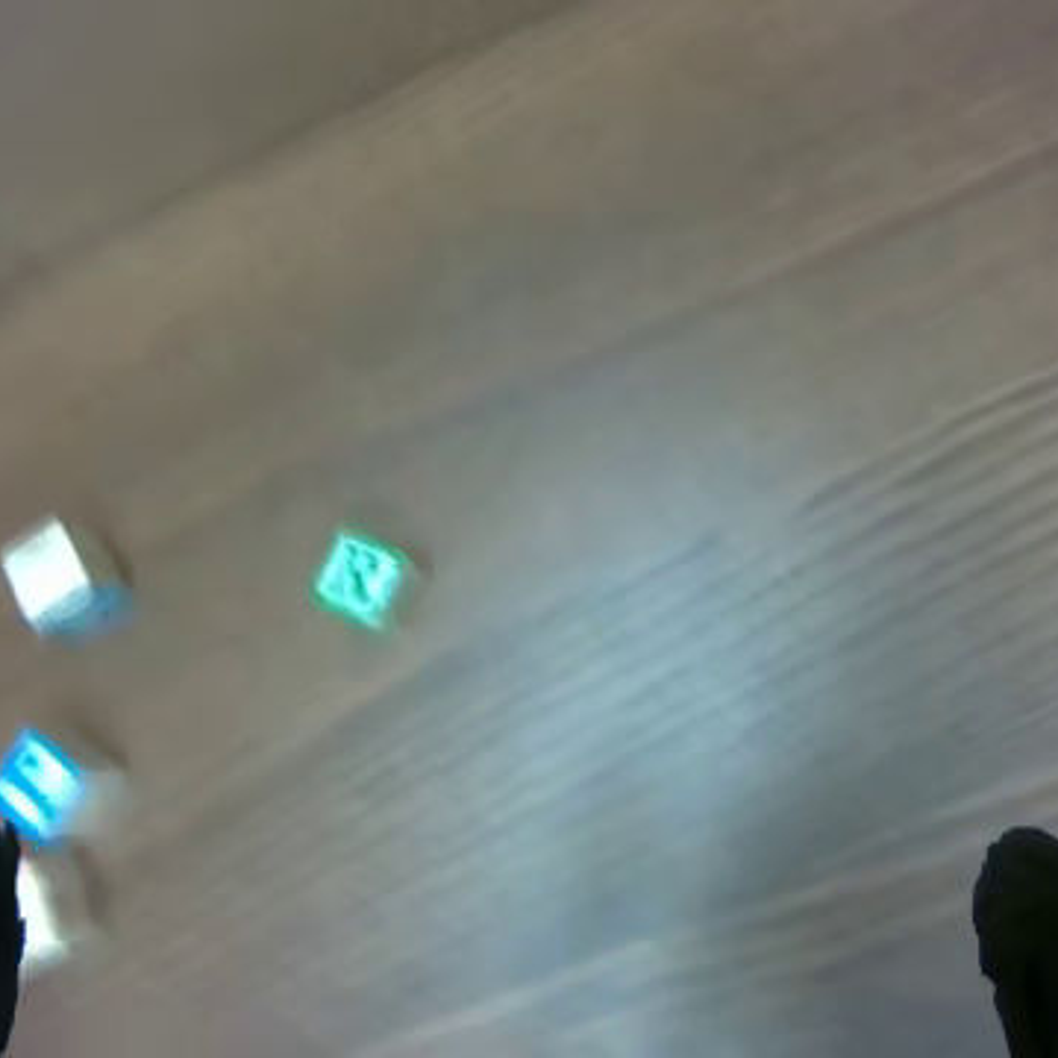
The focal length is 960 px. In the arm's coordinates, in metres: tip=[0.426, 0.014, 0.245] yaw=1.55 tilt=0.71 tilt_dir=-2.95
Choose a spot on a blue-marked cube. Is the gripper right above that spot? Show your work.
Blue-marked cube: at (33, 780)
Spot straight below the gripper: (655, 810)
Error right in the picture ≈ -0.224 m
Error up in the picture ≈ 0.008 m
Picture right, in the arm's axes = (cos(yaw), sin(yaw)) = (cos(1.55), sin(1.55)) = (0.021, 1.000)
Picture up, in the arm's axes = (-sin(yaw), cos(yaw)) = (-1.000, 0.021)
Move = error right · picture right + error up · picture up = -0.224 · (0.021, 1.000) + 0.008 · (-1.000, 0.021) = (-0.013, -0.224) m
New position = tip + move = (0.426, 0.014) + (-0.013, -0.224) = (0.413, -0.210) m
Length of the move = √((-0.013)² + (-0.224)²) = 0.224 m
Lined up (within 0.02 m)? 0.224 ≥ 0.02, so no
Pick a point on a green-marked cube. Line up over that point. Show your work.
Green-marked cube: at (362, 577)
Spot straight below the gripper: (655, 810)
Error right in the picture ≈ -0.101 m
Error up in the picture ≈ 0.081 m
Picture right, in the arm's axes = (cos(yaw), sin(yaw)) = (cos(1.55), sin(1.55)) = (0.021, 1.000)
Picture up, in the arm's axes = (-sin(yaw), cos(yaw)) = (-1.000, 0.021)
Move = error right · picture right + error up · picture up = -0.101 · (0.021, 1.000) + 0.081 · (-1.000, 0.021) = (-0.083, -0.099) m
New position = tip + move = (0.426, 0.014) + (-0.083, -0.099) = (0.343, -0.085) m
Length of the move = √((-0.083)² + (-0.099)²) = 0.129 m
Already lined up (within 0.02 m)? 0.129 ≥ 0.02, so no
